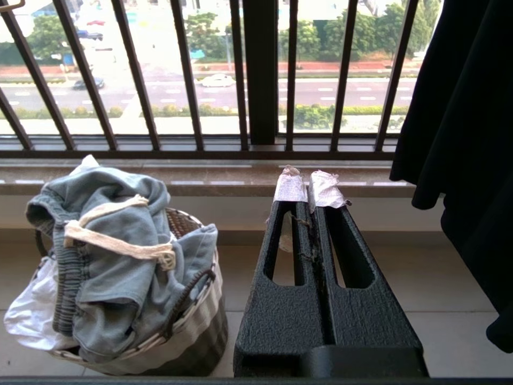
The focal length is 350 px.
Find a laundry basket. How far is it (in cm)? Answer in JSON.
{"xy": [181, 352], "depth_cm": 67.5}
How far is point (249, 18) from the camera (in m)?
0.783
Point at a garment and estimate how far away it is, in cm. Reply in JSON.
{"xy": [119, 293], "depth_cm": 56.9}
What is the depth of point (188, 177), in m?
1.008
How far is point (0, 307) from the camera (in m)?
1.017
